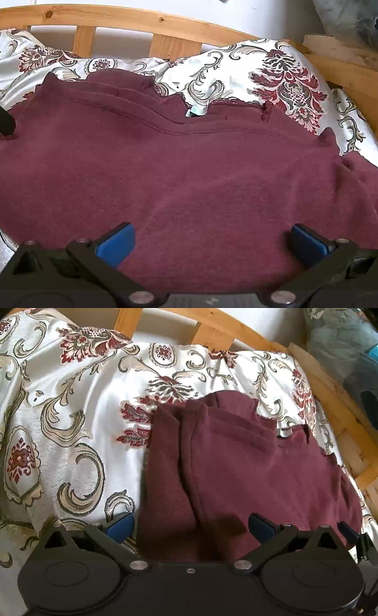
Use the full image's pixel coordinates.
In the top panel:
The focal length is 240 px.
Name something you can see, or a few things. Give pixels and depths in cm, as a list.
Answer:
- sweatshirt (194, 178): 17.7 cm

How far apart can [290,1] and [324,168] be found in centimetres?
62.0

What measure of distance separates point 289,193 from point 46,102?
11.43 inches

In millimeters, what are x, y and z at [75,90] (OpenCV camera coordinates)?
(-151, -85, 288)

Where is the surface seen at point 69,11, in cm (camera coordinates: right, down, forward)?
(-28.9, -33.4, 44.8)

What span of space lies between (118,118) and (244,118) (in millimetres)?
156

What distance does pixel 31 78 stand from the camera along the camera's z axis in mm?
357

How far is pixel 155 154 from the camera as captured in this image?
209 millimetres

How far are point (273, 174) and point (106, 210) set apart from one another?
0.120m

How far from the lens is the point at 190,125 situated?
288 millimetres

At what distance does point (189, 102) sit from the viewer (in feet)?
1.128

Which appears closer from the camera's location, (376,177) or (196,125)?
(376,177)

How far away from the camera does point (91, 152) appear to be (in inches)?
7.76

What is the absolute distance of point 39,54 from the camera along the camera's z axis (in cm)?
41.6

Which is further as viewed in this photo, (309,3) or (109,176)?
(309,3)

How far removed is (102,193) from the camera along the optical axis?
158mm

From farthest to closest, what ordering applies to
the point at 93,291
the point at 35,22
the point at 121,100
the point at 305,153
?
the point at 35,22 → the point at 121,100 → the point at 305,153 → the point at 93,291

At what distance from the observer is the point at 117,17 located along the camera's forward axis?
1.564 ft
